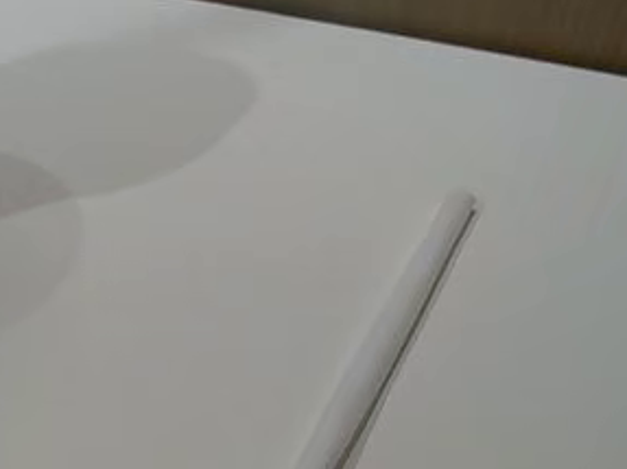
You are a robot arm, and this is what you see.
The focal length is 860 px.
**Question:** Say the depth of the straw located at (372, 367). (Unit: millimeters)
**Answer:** Its depth is about 221 millimeters.

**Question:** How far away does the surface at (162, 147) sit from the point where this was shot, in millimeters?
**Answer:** Its depth is about 289 millimeters.

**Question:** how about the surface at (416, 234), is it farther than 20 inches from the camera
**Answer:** no

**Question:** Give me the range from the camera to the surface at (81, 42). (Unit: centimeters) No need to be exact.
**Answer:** Looks like 34 centimeters.

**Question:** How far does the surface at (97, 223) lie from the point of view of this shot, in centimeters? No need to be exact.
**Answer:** Depth: 25 centimeters.

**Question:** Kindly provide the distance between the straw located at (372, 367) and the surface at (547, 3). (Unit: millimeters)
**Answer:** Just about 188 millimeters.

